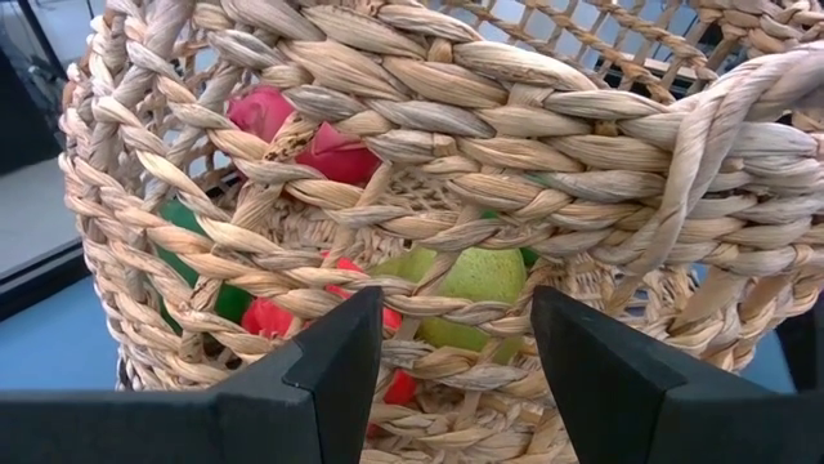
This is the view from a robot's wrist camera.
The depth of the basket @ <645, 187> is 0.090 m.
Relative to the gripper, the basket is on the right.
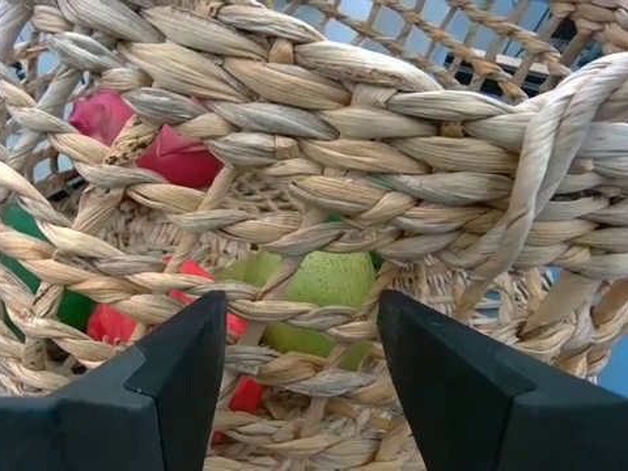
The depth of the basket @ <505, 196> is 0.092 m.
Relative to the gripper, the basket @ <505, 196> is on the right.
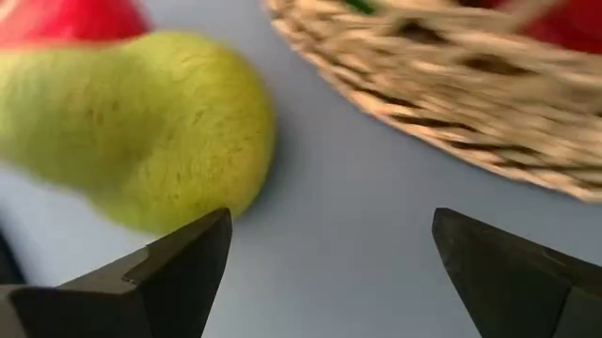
The depth of the pear @ <164, 135> is 0.106 m.
Relative to the gripper, the pear @ <164, 135> is on the left.
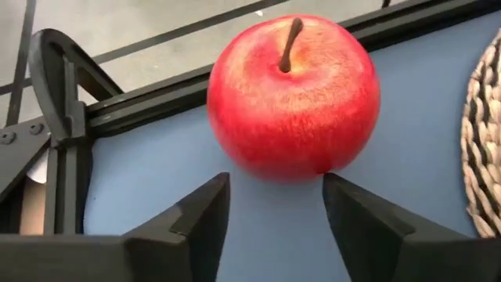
The depth of the apple is 0.093 m.
